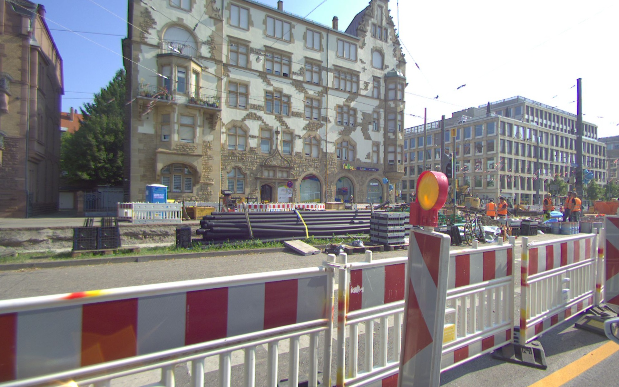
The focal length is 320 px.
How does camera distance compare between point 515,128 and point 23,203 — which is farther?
point 515,128

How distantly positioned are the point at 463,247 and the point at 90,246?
891 centimetres

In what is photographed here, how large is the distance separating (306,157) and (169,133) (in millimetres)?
12810

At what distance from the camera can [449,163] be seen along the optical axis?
1446 cm

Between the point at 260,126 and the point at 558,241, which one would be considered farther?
the point at 260,126

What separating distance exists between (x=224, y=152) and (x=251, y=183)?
3466 millimetres

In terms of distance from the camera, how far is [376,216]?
8859 mm

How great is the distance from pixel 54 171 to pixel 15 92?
38.2 ft

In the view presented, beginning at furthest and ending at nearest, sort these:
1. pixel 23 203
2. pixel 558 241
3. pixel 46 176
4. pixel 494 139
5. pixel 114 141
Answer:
pixel 494 139, pixel 114 141, pixel 46 176, pixel 23 203, pixel 558 241

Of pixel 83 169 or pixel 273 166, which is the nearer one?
pixel 273 166

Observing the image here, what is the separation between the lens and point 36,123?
22439 millimetres

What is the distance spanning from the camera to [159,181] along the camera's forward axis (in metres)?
20.3

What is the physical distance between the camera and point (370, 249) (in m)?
8.07

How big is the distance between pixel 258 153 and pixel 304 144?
17.0 feet

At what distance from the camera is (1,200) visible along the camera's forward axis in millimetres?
20145

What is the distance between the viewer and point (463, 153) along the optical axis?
7498cm

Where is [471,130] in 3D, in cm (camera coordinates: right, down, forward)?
(3670, -1447, 7305)

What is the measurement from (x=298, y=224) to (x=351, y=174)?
26.6 meters

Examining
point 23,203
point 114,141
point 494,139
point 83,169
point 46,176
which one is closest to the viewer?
point 23,203

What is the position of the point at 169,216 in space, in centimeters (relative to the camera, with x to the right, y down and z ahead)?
(-685, 94, 1529)

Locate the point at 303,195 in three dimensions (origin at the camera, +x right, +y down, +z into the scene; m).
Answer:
(-0.89, -0.01, 32.53)

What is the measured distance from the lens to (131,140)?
23749 mm

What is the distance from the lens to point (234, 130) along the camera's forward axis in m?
28.2
